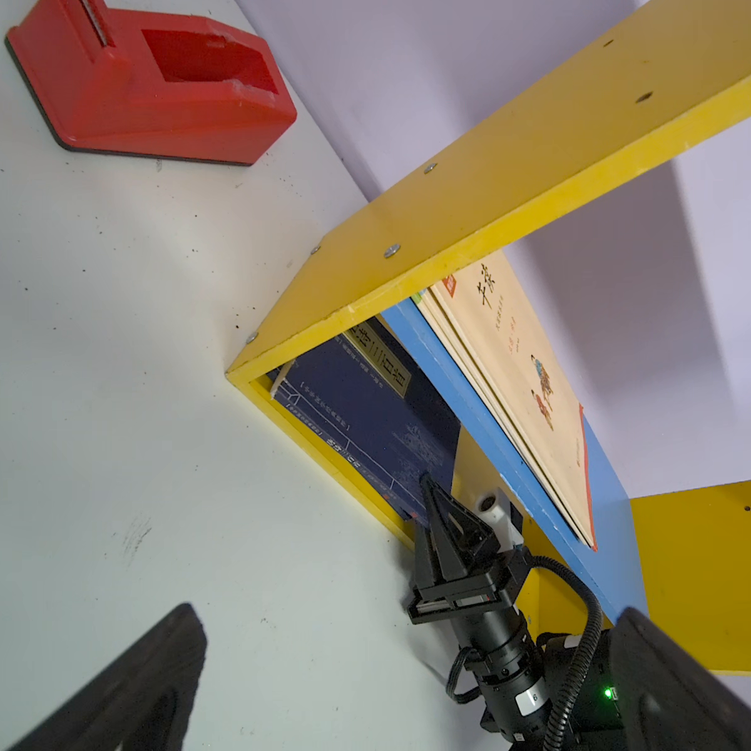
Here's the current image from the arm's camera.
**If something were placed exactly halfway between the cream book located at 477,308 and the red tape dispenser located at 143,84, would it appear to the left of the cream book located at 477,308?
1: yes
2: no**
1

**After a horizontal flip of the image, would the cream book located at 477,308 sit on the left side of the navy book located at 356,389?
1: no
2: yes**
2

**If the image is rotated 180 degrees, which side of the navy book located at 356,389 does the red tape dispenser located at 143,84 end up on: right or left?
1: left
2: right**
2

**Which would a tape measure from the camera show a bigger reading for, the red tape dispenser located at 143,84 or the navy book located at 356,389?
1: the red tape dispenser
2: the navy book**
2

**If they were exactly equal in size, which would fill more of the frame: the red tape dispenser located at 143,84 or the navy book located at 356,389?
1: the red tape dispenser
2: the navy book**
1

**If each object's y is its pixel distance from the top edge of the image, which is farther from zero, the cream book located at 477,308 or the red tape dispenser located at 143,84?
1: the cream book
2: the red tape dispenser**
1

